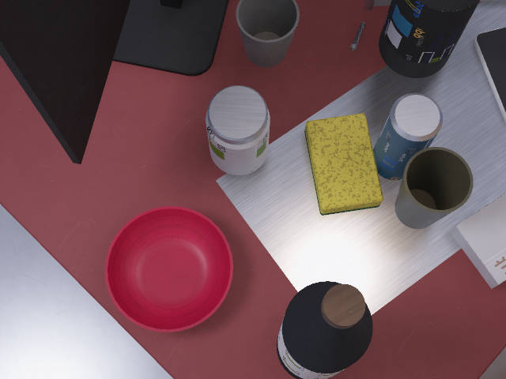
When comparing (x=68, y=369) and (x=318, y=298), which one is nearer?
(x=318, y=298)

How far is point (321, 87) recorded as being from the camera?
91.3 centimetres

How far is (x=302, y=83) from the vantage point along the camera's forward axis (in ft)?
3.000

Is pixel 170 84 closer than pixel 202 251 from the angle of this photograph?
No

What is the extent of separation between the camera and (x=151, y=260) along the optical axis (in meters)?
0.845

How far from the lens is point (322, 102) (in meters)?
0.907

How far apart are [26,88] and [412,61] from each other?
472mm

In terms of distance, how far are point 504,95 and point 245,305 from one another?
0.396 metres

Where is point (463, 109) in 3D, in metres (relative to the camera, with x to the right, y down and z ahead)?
(0.252, -0.096, 0.905)

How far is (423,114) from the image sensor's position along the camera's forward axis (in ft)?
2.486

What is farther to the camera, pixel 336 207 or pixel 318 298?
pixel 336 207

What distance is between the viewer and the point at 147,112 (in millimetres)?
902

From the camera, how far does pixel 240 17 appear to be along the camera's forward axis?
86.3 centimetres

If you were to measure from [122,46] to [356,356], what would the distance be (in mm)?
491

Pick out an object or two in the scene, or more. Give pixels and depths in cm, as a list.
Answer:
- bowl [168, 268]: 84.2 cm
- box [485, 240]: 82.9 cm

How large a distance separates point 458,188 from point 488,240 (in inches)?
3.07

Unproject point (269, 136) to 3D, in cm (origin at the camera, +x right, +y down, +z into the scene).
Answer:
(2.0, -6.3, 89.4)

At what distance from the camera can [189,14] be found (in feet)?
3.053
